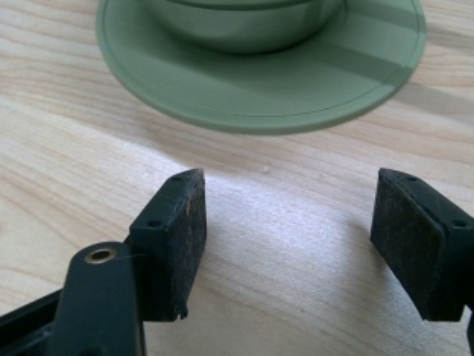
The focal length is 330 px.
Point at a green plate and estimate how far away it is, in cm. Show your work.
Position in the image: (298, 89)
Endpoints: (110, 66), (415, 66)
Span in the image = 415 - 110 = 305 px
Physical span: about 13.3 cm
Distance = focal length * physical span / span in the image = 330 * 13.3 / 305 = 14.4 cm
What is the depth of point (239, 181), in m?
0.12
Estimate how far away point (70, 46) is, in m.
0.15
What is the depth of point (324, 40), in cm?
14.9
